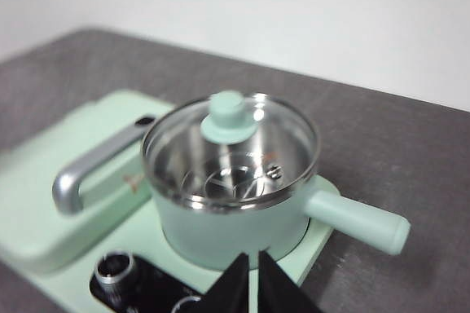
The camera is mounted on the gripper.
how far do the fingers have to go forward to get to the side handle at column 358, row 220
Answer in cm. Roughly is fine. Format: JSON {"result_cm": 16}
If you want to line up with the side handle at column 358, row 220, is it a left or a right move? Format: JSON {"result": "right"}
